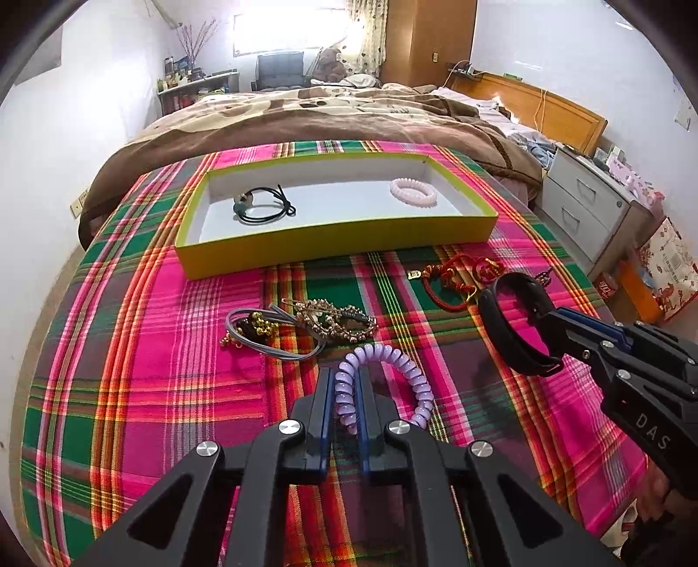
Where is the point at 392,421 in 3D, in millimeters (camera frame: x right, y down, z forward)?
(15, 37, 78)

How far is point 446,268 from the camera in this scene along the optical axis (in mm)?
202

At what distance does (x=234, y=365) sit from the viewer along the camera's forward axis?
146mm

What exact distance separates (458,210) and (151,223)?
1.149 feet

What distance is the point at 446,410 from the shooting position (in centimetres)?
13.5

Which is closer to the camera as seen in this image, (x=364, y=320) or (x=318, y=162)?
(x=364, y=320)

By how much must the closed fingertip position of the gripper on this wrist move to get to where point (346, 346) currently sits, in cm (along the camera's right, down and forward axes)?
(0.1, -1.0, 2.9)

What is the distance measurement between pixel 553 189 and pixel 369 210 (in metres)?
1.02

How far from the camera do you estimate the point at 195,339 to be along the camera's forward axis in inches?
6.11

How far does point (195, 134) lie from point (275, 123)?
0.26 m

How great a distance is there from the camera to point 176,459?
0.10m

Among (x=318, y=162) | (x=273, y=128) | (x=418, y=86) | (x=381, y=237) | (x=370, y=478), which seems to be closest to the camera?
(x=370, y=478)

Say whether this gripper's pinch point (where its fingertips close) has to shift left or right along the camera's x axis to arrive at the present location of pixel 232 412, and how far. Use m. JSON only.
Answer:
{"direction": "left", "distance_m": 0.061}

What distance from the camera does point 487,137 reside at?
0.79 meters

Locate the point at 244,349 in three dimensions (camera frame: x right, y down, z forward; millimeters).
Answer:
(-61, 27, 154)

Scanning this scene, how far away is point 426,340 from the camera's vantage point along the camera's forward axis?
16.5cm

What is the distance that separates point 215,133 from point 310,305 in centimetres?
75.0

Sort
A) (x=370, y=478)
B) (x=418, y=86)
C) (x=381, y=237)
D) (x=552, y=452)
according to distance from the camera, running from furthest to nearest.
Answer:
(x=418, y=86) → (x=381, y=237) → (x=552, y=452) → (x=370, y=478)

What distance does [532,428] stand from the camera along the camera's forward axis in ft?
0.41

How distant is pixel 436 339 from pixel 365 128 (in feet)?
2.54

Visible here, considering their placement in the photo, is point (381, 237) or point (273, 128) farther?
point (273, 128)

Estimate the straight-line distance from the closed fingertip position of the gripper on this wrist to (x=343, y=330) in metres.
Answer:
0.04

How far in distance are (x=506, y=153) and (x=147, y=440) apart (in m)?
1.17

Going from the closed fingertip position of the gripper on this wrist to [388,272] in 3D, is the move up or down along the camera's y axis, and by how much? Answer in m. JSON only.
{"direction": "up", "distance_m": 0.060}

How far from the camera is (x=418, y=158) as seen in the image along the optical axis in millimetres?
302

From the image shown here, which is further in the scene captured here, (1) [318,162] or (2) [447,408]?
(1) [318,162]

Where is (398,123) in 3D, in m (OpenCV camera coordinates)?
(0.181, -0.629, 0.764)
